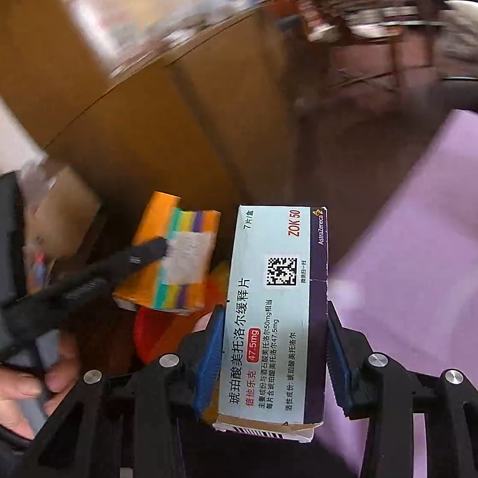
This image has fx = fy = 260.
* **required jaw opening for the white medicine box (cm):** 4.2
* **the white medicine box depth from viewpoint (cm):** 10.4
